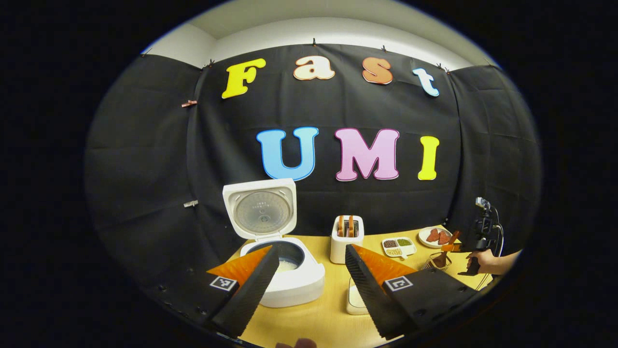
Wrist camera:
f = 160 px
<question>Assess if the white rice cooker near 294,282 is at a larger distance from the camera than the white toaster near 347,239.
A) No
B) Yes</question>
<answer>A</answer>
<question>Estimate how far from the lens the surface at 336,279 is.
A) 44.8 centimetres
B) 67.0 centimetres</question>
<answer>A</answer>
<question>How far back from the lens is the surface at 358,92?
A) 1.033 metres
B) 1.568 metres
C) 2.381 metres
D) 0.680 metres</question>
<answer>D</answer>
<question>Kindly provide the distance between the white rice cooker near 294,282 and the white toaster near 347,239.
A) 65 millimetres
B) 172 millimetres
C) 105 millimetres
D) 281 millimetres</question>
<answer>D</answer>
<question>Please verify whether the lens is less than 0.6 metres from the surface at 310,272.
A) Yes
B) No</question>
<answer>A</answer>
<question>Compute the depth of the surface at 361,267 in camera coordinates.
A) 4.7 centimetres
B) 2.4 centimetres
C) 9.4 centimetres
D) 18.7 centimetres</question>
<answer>C</answer>
